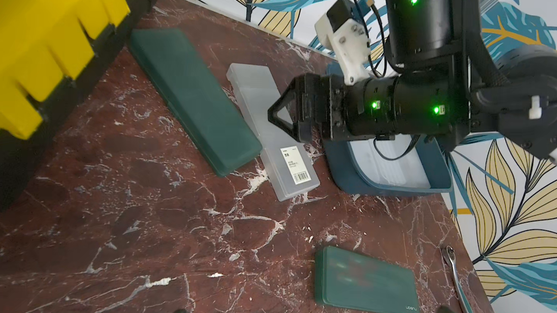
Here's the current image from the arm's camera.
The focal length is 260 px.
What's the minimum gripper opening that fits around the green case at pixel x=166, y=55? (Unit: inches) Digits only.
2.9
